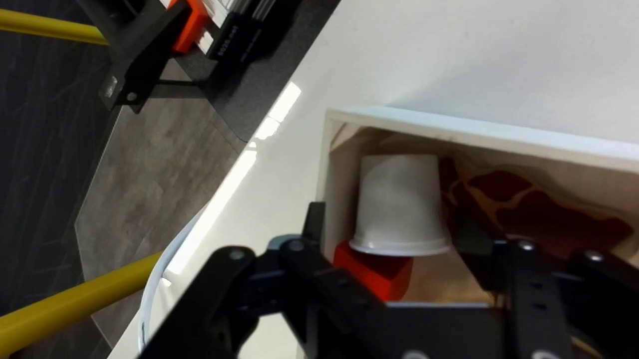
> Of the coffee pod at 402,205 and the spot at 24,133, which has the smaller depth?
coffee pod at 402,205
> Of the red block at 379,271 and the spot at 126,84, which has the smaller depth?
red block at 379,271
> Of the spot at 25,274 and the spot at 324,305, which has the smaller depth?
spot at 324,305
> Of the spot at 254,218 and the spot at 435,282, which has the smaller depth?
spot at 435,282
